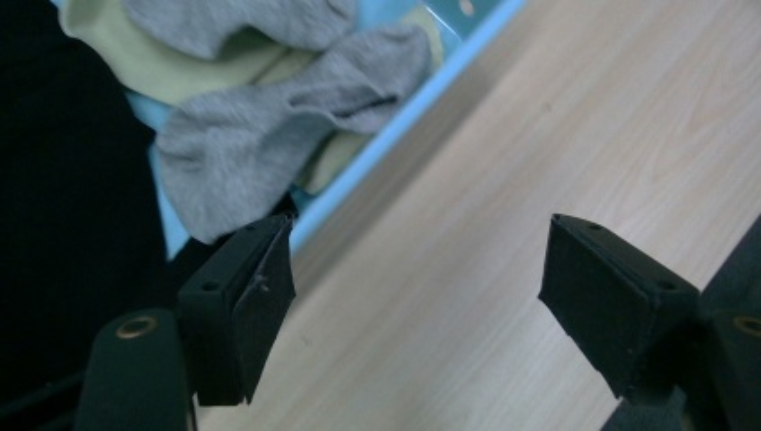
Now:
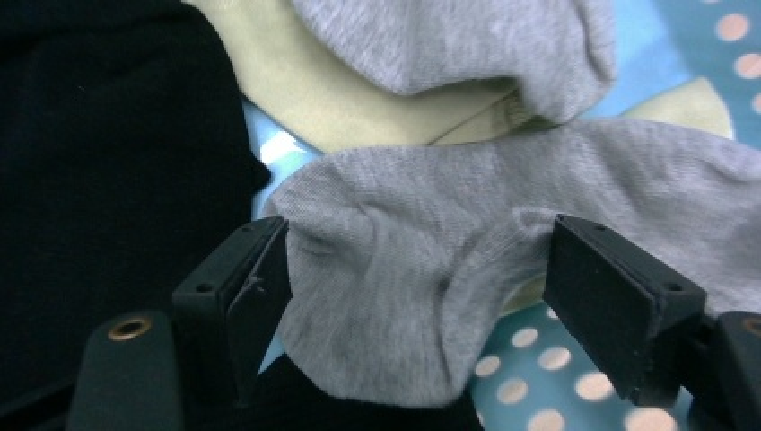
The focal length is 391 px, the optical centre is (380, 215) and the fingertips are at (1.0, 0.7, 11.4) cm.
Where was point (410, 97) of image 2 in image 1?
[220, 60]
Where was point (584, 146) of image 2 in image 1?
[337, 57]
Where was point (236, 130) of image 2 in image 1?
[123, 107]
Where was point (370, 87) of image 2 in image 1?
[199, 61]
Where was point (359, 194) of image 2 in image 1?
[199, 121]
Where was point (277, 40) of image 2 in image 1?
[138, 49]
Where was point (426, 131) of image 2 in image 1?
[241, 78]
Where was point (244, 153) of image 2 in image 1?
[133, 121]
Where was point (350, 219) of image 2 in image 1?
[201, 138]
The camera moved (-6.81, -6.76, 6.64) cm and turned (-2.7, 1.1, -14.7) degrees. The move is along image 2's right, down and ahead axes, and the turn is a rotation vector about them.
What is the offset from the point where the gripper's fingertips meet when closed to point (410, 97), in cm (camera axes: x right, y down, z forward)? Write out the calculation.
In image 1: (220, 60)
Lens distortion: small
Corrected for the turn = (220, 60) rotated by (2.7, -1.1, 14.7) degrees = (256, -1)
Disparity in x = 256 - 410 = -154 px
Pixels from centre = 256 - 380 = -124 px
Depth = (focal length * move right - pixels from centre * move ahead) / disparity = (391 * (-6.81) - (-124) * 6.64) / (-154) = (-2662.71 - (-823.36)) / (-154) = -1839.35 / (-154) = 11.9 cm
Right of the camera = (x - centre x) * depth / focal length = (410 - 380) * 11.9 / 391 = 0.9 cm
Down from the camera = (y - centre y) * depth / focal length = (97 - 215) * 11.9 / 391 = -3.6 cm
Offset = (right, down, depth) - fingertips = (0.9, -3.6, 11.9) - (1.0, 0.7, 11.4) = (-0.1, -4.3, 0.5) cm
Between the fingers? no
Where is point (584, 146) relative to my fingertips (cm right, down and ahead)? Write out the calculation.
In image 1: (337, 57)
Lens distortion: small
Corrected for the turn = (337, 57) rotated by (2.7, -1.1, 14.7) degrees = (373, 28)
Disparity in x = 373 - 584 = -211 px
Pixels from centre = 373 - 380 = -7 px
Depth = (focal length * move right - pixels from centre * move ahead) / disparity = (391 * (-6.81) - (-7) * 6.64) / (-211) = (-2662.71 - (-46.48)) / (-211) = -2616.23 / (-211) = 12.4 cm
Right of the camera = (x - centre x) * depth / focal length = (584 - 380) * 12.4 / 391 = 6.5 cm
Down from the camera = (y - centre y) * depth / focal length = (146 - 215) * 12.4 / 391 = -2.2 cm
Offset = (right, down, depth) - fingertips = (6.5, -2.2, 12.4) - (1.0, 0.7, 11.4) = (5.5, -2.9, 1.0) cm
Between the fingers? no
